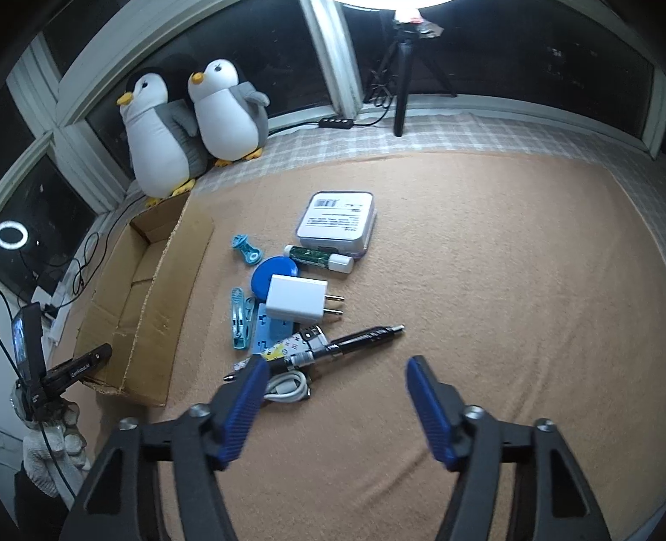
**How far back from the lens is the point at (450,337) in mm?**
I'd say 188 millimeters.

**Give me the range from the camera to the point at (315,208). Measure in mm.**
That's 270 millimeters.

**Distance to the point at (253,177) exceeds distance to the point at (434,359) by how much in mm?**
The point at (253,177) sits 219 millimeters further back.

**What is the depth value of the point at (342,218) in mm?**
252 millimeters from the camera.

